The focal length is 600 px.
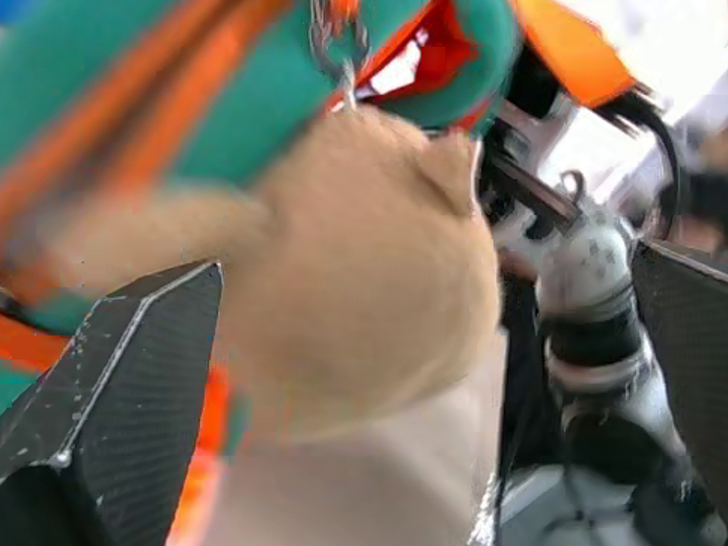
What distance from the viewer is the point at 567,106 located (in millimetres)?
220

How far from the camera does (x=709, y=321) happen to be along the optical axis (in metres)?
0.08

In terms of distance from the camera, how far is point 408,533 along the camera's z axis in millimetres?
346

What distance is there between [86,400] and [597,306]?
305mm

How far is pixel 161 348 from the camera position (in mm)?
77

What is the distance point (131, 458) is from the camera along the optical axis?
0.07 m

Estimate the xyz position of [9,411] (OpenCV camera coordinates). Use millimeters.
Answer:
(-37, 15, 63)

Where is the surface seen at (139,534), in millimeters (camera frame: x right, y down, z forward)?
(-25, 30, 68)

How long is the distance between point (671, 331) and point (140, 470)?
78mm

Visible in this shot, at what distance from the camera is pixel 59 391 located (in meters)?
0.06

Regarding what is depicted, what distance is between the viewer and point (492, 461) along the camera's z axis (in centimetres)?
47.7

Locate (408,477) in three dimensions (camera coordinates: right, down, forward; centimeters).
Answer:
(2.8, 13.0, 38.5)

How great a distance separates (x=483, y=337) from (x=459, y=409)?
1.265 feet

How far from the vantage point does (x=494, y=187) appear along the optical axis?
8.73 inches

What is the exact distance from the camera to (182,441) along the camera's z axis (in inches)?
3.26
